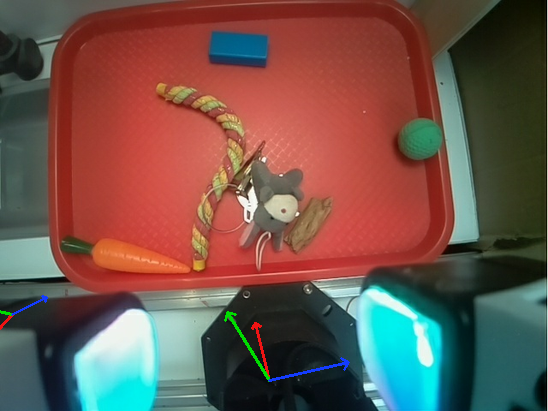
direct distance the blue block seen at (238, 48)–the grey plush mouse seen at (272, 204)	17.7cm
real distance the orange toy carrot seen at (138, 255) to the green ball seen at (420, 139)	31.0cm
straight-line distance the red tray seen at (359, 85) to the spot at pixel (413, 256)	19.7cm
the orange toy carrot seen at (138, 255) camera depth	28.2cm
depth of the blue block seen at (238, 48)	30.1cm
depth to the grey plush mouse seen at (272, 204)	27.4cm
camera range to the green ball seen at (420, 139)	28.3cm
